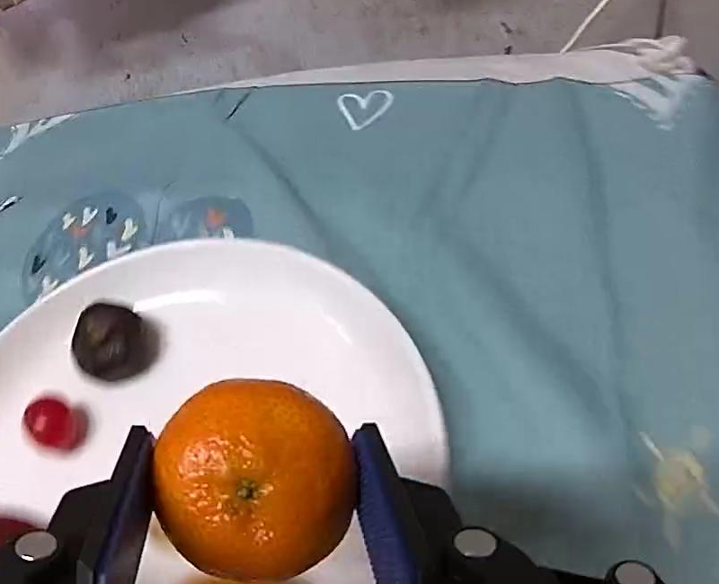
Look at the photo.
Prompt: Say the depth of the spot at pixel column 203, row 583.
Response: Approx. 17 centimeters

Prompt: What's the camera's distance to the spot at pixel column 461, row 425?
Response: Approx. 23 centimeters

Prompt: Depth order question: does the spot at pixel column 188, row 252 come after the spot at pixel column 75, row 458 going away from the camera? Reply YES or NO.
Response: YES

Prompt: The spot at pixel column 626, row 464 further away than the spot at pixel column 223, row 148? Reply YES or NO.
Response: NO

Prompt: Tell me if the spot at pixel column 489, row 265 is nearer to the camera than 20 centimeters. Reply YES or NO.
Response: NO

